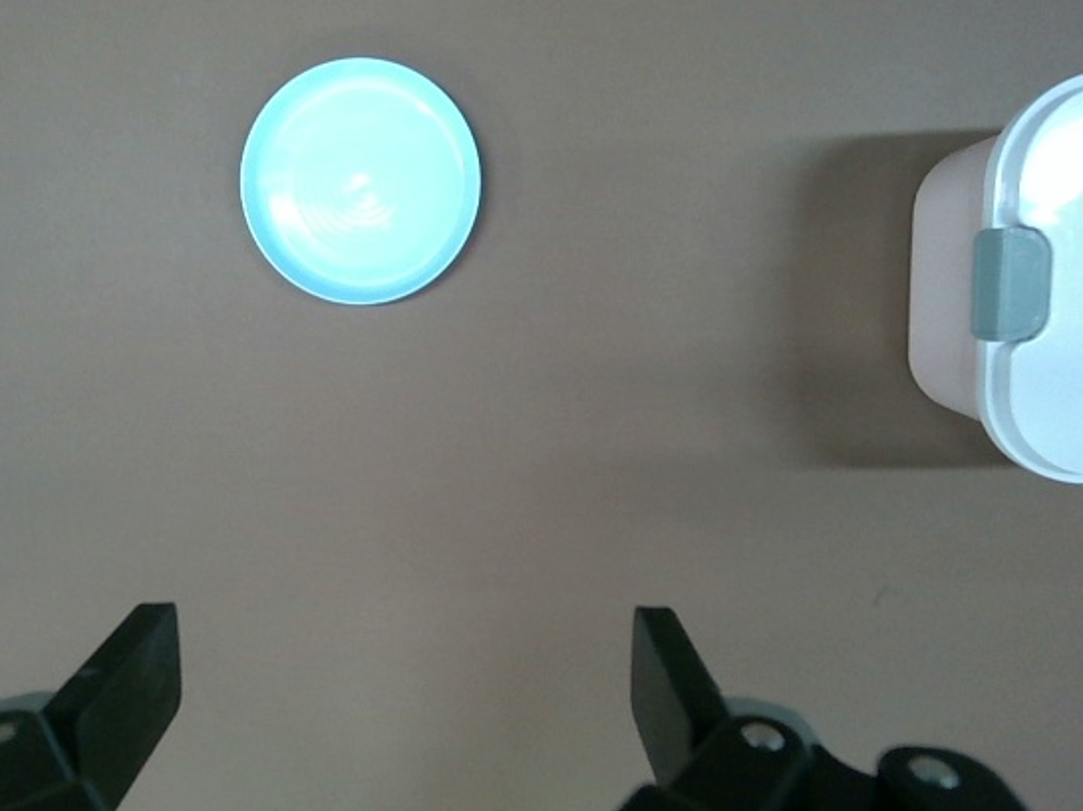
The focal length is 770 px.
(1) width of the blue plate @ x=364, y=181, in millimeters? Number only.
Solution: 187
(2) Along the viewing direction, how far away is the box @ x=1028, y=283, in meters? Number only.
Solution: 0.433
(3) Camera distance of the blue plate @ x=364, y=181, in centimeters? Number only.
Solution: 59.9
